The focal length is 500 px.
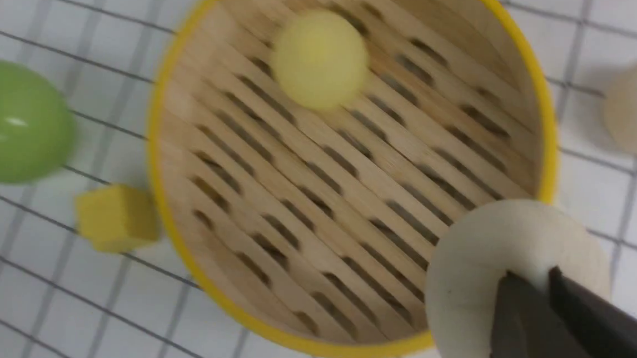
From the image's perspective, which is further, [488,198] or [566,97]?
[566,97]

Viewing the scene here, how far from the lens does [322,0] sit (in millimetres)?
332

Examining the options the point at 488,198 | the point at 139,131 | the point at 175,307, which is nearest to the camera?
the point at 488,198

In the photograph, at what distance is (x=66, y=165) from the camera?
0.394 metres

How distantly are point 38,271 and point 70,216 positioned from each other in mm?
47

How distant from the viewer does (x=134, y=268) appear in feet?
1.187

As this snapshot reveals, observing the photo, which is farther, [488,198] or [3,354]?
[3,354]

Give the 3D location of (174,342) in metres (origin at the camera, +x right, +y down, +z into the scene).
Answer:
(-0.097, 0.110, 0.342)

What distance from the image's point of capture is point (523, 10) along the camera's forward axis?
0.328 m

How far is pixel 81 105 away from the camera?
0.401 meters

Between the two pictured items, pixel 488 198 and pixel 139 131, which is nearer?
pixel 488 198

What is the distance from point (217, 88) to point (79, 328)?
0.198 meters

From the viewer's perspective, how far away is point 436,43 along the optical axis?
12.13 inches

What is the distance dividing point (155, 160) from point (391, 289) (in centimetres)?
15.8

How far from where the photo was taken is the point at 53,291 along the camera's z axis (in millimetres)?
377

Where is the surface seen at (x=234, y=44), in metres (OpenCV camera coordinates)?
(-0.055, -0.088, 0.335)

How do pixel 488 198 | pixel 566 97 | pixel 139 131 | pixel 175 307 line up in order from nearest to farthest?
1. pixel 488 198
2. pixel 566 97
3. pixel 175 307
4. pixel 139 131

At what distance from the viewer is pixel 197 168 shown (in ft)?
1.072

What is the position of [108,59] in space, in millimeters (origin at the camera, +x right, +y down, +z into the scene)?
(-163, -92, 402)

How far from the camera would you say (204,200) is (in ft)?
1.052

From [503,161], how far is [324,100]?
4.29 inches

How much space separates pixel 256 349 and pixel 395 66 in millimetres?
200

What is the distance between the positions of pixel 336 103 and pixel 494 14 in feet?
0.335
